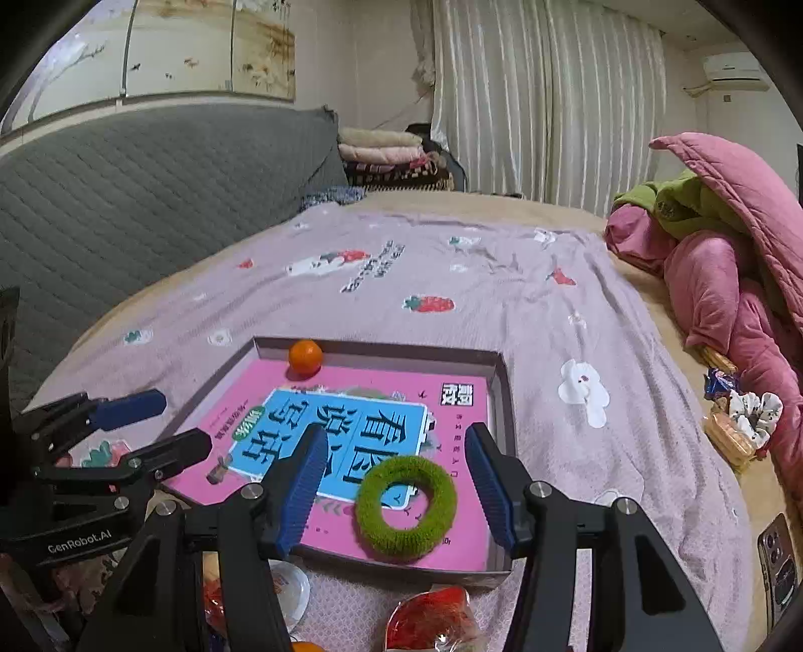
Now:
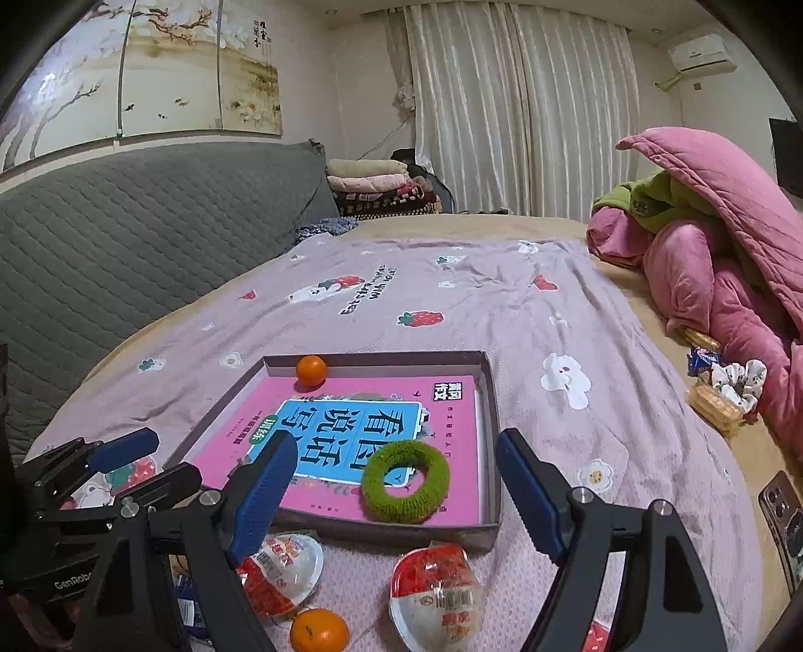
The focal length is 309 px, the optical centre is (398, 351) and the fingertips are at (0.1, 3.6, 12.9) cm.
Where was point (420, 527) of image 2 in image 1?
[421, 568]
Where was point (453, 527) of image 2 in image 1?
[459, 573]
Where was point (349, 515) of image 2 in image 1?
[340, 540]
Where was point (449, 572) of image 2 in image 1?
[453, 626]
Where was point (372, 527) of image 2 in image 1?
[365, 560]
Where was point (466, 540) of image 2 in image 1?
[471, 582]
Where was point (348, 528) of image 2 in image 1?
[339, 558]
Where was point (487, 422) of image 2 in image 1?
[500, 436]
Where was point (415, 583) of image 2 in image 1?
[414, 637]
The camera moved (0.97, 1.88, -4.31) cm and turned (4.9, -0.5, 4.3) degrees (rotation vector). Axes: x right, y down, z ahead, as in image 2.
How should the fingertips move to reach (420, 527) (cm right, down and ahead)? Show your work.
In image 1: (421, 568)
Lens distortion: too large to triangulate
Depth ~ 16.7 cm
Right of the camera ~ 1.4 cm
Down from the camera ~ 10.8 cm
From the fingertips = (right, down, depth) - fingertips = (1.4, 10.8, 16.7) - (0.1, 3.6, 12.9) = (1.3, 7.2, 3.8) cm
Between the fingers? no
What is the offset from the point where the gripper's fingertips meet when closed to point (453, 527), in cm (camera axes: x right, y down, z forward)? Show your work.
In image 1: (459, 573)
Lens distortion: too large to triangulate
Depth ~ 16.4 cm
Right of the camera ~ 3.3 cm
Down from the camera ~ 10.8 cm
From the fingertips = (right, down, depth) - fingertips = (3.3, 10.8, 16.4) - (0.1, 3.6, 12.9) = (3.2, 7.2, 3.5) cm
Between the fingers? no
